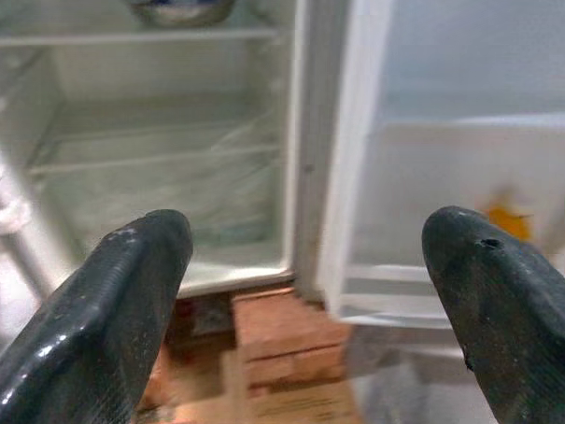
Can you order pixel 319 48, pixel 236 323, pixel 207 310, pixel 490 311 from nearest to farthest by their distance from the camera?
pixel 490 311, pixel 319 48, pixel 236 323, pixel 207 310

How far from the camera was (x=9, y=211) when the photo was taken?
1.680 ft

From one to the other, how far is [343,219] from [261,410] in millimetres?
511

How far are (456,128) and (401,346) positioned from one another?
654 mm

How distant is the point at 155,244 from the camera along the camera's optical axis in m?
0.076

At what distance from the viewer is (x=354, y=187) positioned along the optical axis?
0.433 m

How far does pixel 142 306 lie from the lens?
0.230 feet

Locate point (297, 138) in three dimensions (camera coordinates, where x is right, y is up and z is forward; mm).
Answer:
(20, 101, 522)

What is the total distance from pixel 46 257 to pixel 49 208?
0.077 m

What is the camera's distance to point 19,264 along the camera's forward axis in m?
0.559

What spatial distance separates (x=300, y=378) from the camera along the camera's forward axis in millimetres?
795

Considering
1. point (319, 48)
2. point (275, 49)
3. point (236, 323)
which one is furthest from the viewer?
point (236, 323)

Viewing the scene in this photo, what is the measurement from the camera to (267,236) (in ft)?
2.549

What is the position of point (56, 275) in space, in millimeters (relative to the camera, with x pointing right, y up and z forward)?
(-370, -105, 623)

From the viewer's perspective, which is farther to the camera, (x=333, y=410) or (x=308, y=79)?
(x=333, y=410)

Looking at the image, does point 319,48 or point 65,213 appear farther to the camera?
point 65,213

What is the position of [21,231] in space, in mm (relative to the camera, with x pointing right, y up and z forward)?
(-366, -27, 534)

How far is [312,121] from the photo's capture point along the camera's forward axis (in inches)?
18.91

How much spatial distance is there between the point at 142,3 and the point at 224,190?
1.021ft

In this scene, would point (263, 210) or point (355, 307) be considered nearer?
point (355, 307)

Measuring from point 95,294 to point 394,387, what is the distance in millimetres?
885

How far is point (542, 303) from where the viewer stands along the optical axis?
0.198 ft

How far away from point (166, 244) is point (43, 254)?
0.614 metres
